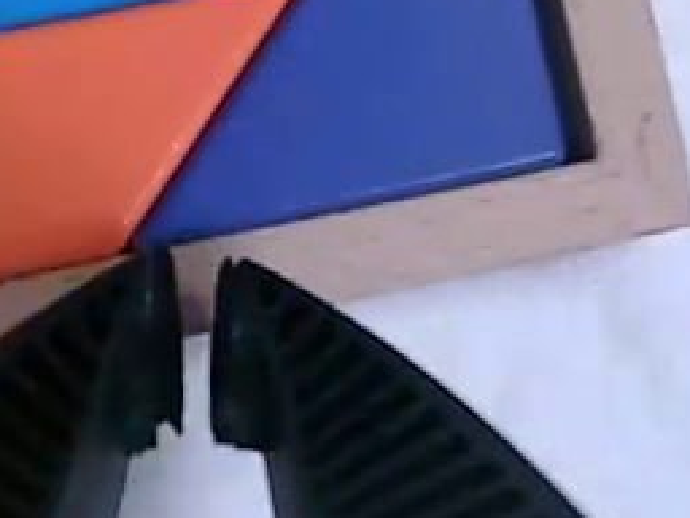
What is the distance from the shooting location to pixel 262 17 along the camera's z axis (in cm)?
12.5

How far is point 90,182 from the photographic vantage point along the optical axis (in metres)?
0.124

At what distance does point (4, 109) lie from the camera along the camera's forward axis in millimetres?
123

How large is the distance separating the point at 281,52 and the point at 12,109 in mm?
29

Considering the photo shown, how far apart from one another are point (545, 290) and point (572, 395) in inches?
0.47

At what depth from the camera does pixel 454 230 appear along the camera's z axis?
12.9 cm

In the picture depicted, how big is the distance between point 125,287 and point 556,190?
46 millimetres

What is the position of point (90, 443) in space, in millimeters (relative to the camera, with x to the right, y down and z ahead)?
(-22, 16, 104)

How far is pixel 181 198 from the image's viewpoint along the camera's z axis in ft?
0.411

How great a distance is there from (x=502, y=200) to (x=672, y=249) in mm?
24

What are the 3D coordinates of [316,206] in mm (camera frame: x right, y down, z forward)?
(-3, -5, 127)

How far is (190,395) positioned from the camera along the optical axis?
0.132 meters

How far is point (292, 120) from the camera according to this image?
126 mm

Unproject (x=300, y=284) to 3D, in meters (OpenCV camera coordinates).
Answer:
(-0.005, 0.003, 0.128)

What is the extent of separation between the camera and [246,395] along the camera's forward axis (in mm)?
117

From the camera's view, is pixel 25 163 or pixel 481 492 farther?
pixel 25 163

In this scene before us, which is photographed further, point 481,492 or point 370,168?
point 370,168

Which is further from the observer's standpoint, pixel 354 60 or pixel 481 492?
pixel 354 60

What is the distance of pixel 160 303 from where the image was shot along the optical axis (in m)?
0.120

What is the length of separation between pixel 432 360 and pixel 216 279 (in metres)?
0.027
